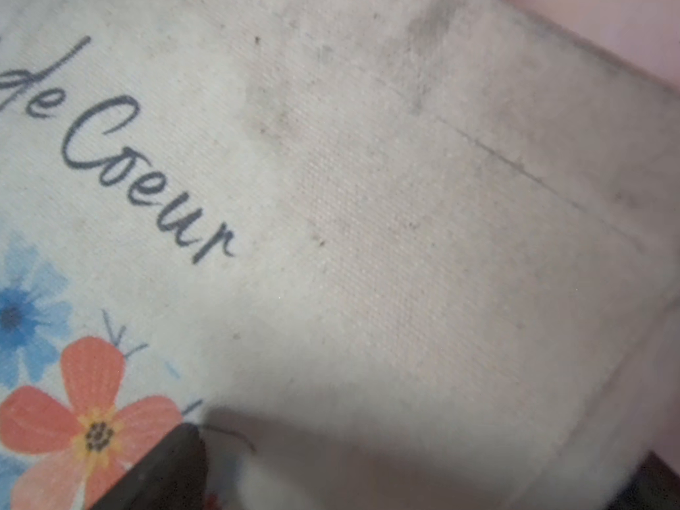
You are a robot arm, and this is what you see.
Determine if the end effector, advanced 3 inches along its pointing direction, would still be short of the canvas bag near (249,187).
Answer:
No.
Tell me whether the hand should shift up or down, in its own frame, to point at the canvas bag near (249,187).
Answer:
Up.
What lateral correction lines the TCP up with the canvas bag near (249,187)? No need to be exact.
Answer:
3 centimeters left.
